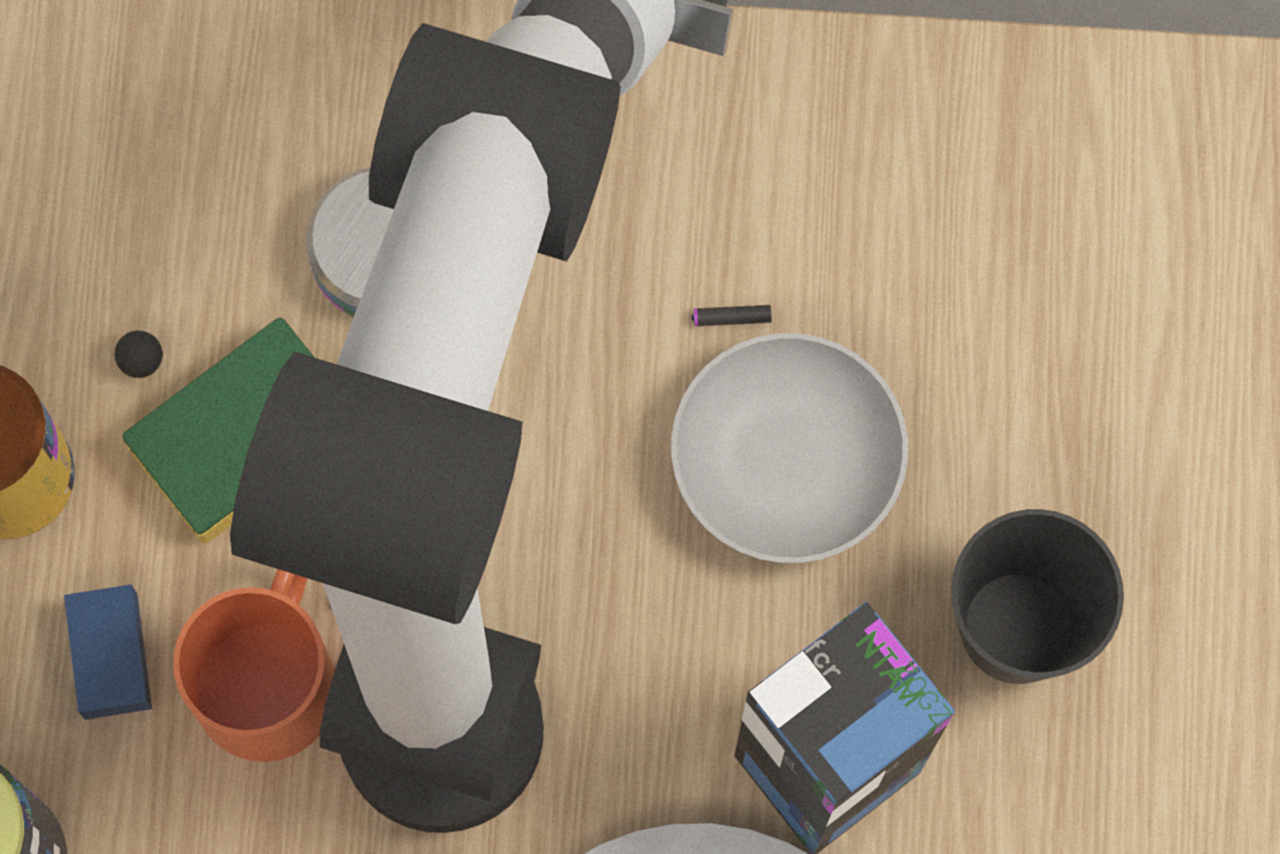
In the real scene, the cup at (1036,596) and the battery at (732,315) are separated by 0.23 m, point to point.
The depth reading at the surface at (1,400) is 1.79 m.
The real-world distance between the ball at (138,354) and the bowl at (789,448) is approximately 0.37 m.
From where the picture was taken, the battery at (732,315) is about 1.91 m away.
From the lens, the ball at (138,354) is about 1.89 m away.
